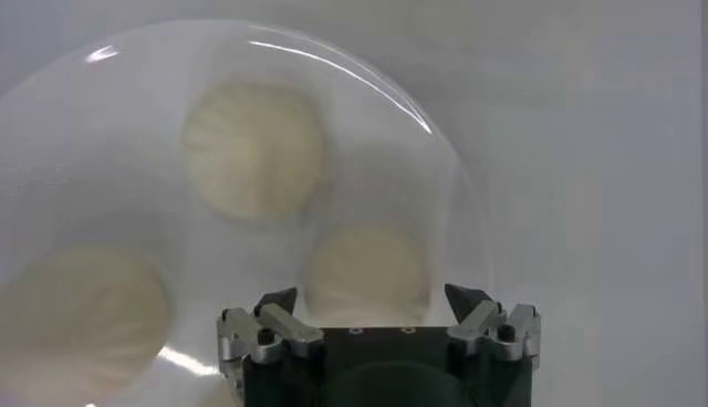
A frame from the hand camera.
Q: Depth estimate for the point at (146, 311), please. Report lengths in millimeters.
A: 207 mm
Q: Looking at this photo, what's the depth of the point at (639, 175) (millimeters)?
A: 279 mm
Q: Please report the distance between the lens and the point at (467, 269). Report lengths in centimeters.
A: 24.0 cm
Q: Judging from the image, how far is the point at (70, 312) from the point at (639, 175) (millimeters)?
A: 393 mm
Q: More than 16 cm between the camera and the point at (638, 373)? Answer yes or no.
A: Yes
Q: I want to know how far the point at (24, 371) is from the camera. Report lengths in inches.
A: 7.8 in
